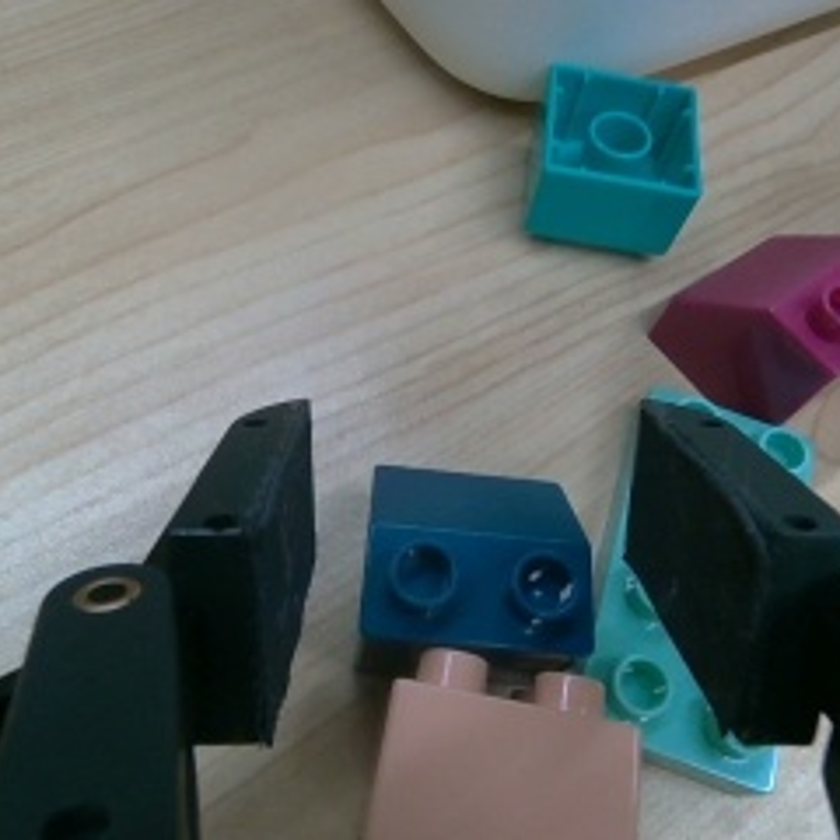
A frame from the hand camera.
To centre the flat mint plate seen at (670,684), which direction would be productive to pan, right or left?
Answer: Right.
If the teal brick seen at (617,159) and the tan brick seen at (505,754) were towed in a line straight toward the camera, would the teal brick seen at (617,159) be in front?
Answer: No.
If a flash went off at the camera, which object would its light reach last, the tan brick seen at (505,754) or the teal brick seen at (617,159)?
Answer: The teal brick.
